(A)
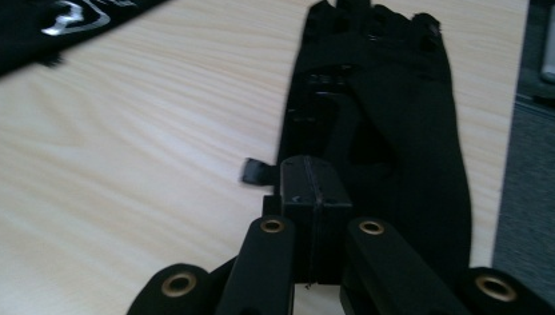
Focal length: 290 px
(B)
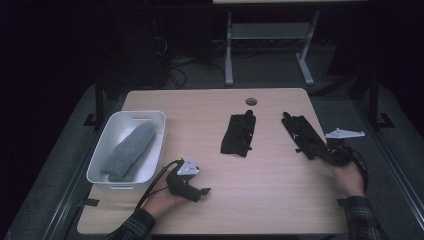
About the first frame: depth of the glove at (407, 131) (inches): 6
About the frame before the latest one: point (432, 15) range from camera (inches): 9
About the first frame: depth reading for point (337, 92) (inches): 7
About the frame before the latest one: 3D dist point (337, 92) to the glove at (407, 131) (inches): 2
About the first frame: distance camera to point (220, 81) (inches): 7
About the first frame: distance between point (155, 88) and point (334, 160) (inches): 5
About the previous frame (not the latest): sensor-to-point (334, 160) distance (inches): 6
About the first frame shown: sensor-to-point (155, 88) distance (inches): 7
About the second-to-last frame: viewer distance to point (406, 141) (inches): 6
